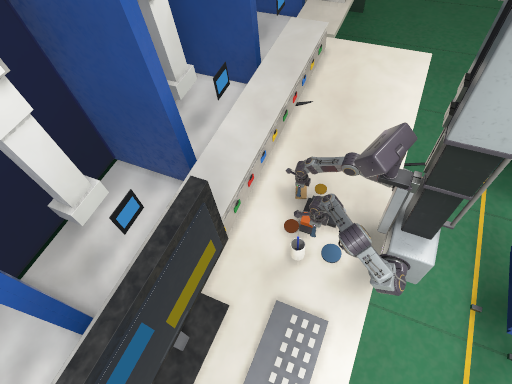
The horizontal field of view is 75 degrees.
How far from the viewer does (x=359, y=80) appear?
2.293 meters

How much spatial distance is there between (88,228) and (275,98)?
144.7cm

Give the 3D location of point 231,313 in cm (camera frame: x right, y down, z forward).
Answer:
(-11.0, 54.6, 150.9)

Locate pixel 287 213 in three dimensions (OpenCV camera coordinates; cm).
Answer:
(16.6, 11.3, 176.8)

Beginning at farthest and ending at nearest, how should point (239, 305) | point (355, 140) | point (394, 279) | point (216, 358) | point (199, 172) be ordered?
point (355, 140)
point (199, 172)
point (239, 305)
point (216, 358)
point (394, 279)

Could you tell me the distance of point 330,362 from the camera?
1.366 meters

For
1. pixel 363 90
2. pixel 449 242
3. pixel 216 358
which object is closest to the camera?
pixel 216 358

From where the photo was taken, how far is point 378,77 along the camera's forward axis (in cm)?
229.2

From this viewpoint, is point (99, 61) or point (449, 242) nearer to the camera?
point (99, 61)

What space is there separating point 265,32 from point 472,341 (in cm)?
299.0

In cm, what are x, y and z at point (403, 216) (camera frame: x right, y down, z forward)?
(55.5, 9.2, 126.2)

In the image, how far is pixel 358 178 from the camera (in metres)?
1.850

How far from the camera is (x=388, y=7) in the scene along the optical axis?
13.949 ft

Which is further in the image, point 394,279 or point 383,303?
point 383,303

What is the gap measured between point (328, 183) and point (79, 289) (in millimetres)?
1552

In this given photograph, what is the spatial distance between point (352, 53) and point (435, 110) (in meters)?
1.277

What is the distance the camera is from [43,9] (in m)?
1.483

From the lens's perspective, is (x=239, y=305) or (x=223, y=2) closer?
(x=239, y=305)

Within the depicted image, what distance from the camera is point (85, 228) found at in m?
2.173

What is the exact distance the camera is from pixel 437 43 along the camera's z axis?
3766 mm

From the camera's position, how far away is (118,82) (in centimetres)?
169.3

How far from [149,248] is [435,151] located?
2.876 ft

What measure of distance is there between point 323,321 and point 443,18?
4173mm
